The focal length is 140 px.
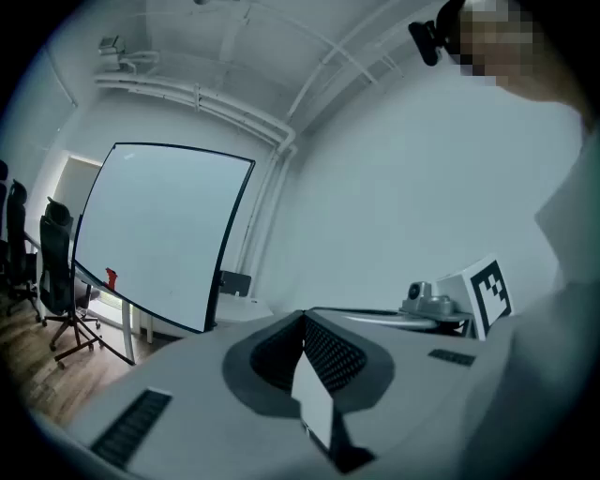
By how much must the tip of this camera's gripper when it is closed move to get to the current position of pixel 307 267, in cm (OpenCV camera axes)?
(5.4, 18.6, 108.1)

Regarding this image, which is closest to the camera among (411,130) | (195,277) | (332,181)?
(195,277)

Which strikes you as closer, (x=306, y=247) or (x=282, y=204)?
(x=306, y=247)

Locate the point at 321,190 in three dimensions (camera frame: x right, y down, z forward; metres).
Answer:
(0.205, -0.493, 1.371)

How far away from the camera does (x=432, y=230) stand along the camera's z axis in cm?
53.0

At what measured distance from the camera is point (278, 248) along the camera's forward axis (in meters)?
1.701

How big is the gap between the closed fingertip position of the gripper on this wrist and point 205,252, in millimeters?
616

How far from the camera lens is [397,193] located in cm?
72.8

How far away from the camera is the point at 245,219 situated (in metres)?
1.560

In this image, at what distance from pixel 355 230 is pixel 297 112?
198.2 cm

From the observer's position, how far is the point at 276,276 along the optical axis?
1559mm

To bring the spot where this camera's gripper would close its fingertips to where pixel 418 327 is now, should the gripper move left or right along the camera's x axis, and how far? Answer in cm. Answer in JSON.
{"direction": "right", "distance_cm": 10.2}

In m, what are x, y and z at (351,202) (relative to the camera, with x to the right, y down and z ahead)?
(0.382, -0.287, 1.021)

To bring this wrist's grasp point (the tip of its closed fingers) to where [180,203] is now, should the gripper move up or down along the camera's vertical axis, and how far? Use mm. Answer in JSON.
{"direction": "up", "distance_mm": 223}

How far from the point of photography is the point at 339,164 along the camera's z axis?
4.103 ft

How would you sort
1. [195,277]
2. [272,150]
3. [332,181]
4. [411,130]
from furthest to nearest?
[272,150] → [332,181] → [411,130] → [195,277]

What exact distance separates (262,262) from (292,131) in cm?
164.3

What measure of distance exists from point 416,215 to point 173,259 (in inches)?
47.30

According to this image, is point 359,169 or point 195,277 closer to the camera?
point 195,277

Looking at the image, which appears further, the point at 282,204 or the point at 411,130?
the point at 282,204

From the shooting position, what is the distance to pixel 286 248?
1557mm

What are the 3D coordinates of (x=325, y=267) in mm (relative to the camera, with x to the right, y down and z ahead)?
(187, 209, 1035)

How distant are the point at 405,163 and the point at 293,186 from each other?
1453 millimetres

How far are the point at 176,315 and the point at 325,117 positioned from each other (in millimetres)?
2807

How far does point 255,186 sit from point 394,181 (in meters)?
1.471

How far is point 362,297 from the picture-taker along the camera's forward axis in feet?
2.424

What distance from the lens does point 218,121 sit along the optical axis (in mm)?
1425
